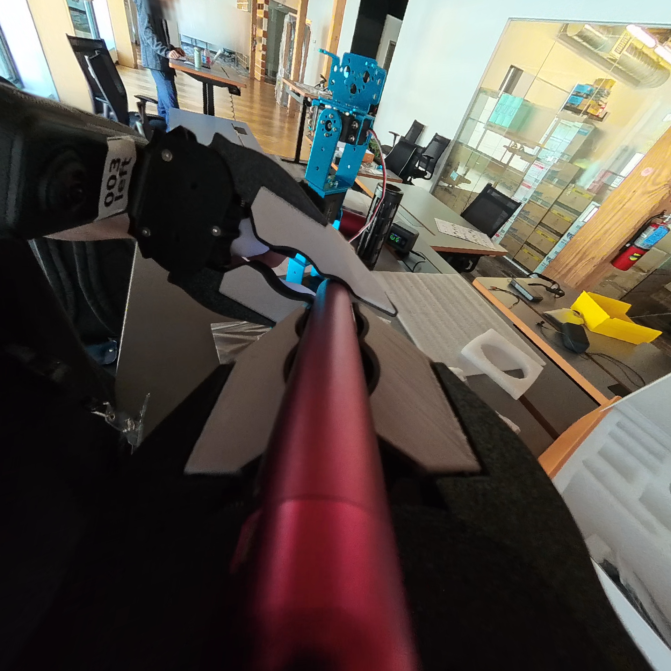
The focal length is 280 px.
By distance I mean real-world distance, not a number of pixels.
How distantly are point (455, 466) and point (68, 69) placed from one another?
17.348 feet

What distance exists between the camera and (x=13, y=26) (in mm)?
2857

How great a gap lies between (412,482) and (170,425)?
6.1 centimetres

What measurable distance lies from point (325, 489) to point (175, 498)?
36 millimetres

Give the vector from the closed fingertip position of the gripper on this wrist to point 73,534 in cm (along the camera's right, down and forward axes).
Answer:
(-19.8, 16.6, 6.1)

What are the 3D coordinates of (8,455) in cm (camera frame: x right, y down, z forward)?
(-20.1, 7.4, 17.3)

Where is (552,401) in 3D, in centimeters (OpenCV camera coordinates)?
(38.8, 11.8, 50.3)

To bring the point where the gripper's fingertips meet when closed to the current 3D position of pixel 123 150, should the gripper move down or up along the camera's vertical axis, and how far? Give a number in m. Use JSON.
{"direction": "up", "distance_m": 0.070}

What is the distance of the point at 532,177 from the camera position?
150.44 inches

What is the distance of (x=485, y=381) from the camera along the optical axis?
49.2cm

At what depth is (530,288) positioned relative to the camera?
1.46m

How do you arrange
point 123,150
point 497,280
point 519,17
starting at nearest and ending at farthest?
point 123,150 < point 497,280 < point 519,17

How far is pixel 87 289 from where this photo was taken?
0.90m

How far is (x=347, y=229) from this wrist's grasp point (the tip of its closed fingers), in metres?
0.66

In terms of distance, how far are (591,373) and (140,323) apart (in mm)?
1428

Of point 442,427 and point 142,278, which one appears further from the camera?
point 142,278

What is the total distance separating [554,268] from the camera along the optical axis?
7.518 ft

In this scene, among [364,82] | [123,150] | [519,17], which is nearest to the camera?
[123,150]

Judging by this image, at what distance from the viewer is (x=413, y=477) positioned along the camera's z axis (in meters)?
0.06

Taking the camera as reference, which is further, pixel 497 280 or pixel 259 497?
pixel 497 280

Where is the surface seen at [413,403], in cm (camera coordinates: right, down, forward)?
(2.2, 1.9, 7.9)

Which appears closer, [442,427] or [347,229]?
[442,427]

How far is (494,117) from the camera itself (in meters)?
4.20

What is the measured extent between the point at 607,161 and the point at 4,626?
16.097 feet

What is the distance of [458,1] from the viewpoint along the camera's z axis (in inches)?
174.44

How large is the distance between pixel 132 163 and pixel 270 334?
0.400 feet

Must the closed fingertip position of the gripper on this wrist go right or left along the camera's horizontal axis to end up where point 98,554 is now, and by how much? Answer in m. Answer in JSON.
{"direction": "left", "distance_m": 0.041}
